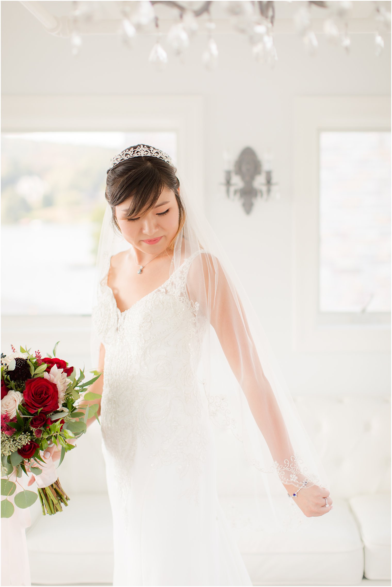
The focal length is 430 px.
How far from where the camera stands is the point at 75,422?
1.32 m

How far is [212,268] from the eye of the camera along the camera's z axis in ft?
4.59

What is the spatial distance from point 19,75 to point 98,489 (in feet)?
8.75

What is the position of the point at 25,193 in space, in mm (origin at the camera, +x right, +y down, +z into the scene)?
(-1220, -712, 3080)

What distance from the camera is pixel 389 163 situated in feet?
9.70

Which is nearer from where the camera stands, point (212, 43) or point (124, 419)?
point (212, 43)

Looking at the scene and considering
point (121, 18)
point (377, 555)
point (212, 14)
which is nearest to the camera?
point (121, 18)

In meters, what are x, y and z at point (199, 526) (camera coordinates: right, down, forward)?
(0.01, 0.75, 1.39)

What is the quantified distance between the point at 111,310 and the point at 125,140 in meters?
1.86

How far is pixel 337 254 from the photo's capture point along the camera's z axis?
3025 millimetres

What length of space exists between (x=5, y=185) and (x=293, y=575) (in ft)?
9.80

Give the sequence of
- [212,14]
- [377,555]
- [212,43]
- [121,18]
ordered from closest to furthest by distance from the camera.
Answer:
[212,43]
[121,18]
[377,555]
[212,14]

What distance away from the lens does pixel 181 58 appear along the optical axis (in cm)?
79

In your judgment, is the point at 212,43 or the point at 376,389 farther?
the point at 376,389

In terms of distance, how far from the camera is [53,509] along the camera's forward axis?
4.66 feet

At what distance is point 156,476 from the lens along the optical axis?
1378 millimetres

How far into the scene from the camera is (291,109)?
109 inches

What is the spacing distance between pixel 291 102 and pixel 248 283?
47.4 inches

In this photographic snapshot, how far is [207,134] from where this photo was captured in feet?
9.20

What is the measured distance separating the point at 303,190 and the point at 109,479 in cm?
211

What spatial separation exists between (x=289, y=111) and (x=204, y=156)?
62 centimetres

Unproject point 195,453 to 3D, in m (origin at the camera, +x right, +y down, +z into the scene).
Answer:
(0.00, 0.51, 1.38)

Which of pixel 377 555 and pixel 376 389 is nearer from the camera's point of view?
pixel 377 555
